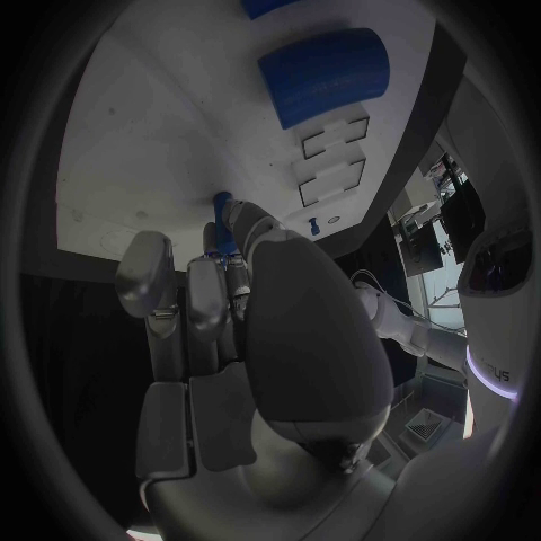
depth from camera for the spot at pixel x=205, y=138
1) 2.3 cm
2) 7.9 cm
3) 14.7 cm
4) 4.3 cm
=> 2
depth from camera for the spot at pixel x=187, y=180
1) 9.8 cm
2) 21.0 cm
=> 1
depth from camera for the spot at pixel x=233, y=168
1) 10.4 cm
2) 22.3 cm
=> 1
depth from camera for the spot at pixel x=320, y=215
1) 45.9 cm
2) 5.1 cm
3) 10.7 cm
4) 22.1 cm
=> 4
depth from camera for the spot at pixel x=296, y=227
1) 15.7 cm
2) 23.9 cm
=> 2
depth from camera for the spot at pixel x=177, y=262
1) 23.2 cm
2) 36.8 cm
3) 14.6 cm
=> 1
